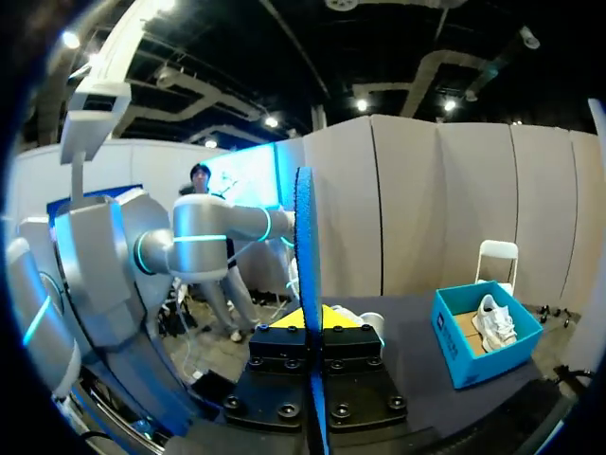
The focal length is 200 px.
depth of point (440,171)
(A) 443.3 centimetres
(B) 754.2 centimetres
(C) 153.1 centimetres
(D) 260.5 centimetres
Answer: (C)
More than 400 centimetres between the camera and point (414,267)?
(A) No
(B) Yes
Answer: (A)
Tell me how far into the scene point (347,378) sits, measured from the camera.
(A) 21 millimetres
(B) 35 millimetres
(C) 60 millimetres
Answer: (C)
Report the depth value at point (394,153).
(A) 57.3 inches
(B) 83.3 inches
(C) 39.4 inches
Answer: (A)
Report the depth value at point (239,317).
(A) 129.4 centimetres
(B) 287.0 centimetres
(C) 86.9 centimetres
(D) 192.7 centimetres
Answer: (D)
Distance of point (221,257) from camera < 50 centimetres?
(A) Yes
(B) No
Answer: (A)
